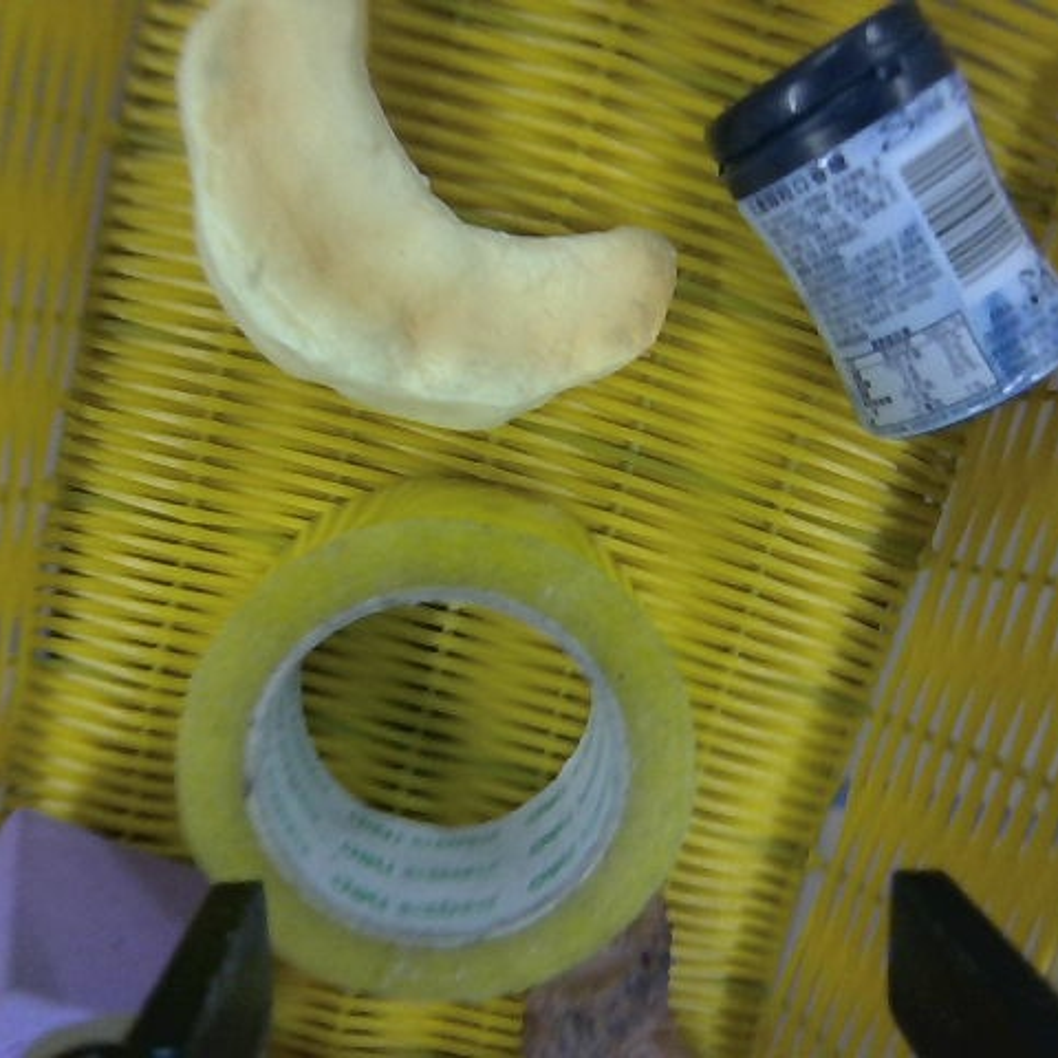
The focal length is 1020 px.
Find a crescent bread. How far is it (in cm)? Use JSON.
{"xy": [406, 265], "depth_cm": 20.8}
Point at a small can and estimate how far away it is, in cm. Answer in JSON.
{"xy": [900, 221], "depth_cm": 19.6}
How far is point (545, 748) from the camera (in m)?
0.272
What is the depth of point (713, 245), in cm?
24.2
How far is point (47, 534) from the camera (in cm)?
25.5
